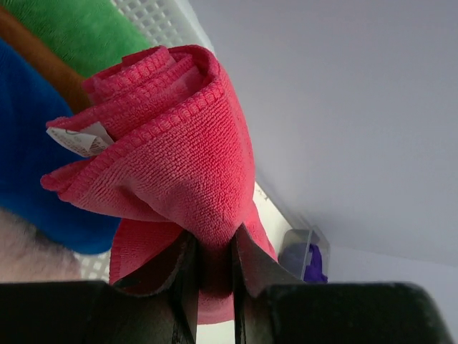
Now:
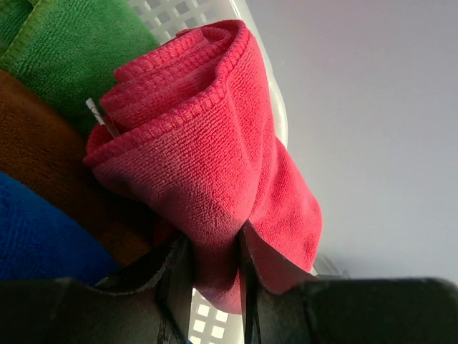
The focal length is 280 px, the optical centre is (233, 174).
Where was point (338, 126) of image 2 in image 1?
[263, 69]
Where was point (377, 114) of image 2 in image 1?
[287, 56]
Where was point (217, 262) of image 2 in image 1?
moved
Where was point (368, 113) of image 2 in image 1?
[281, 56]
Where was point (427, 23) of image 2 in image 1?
out of view
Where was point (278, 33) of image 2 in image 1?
out of view
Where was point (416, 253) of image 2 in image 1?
[363, 197]
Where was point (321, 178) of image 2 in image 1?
[267, 122]
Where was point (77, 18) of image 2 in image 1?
out of view
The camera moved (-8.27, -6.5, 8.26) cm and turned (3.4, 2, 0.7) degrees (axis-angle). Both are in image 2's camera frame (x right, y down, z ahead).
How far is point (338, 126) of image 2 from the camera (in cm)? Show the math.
Match in image 1: (263, 69)
Lens distortion: small
With the camera's turn undone = (263, 69) rotated by (-3.4, -2, -0.7) degrees = (251, 88)
Disparity in x = 251 − 338 = -87 px
Pixels from centre = 251 − 233 = 18 px
Depth = (focal length × move right − pixels from centre × move ahead) ÷ disparity = (280 × (-8.27) − 18 × 8.26) ÷ (-87) = (-2315.6 − 148.68) ÷ (-87) = -2464.28 ÷ (-87) = 28.3 cm
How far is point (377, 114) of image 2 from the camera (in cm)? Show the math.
Match in image 1: (287, 56)
Lens distortion: small
With the camera's turn undone = (287, 56) rotated by (-3.4, -2, -0.7) degrees = (275, 75)
Disparity in x = 275 − 377 = -102 px
Pixels from centre = 275 − 233 = 42 px
Depth = (focal length × move right − pixels from centre × move ahead) ÷ disparity = (280 × (-8.27) − 42 × 8.26) ÷ (-102) = (-2315.6 − 346.92) ÷ (-102) = -2662.52 ÷ (-102) = 26.1 cm
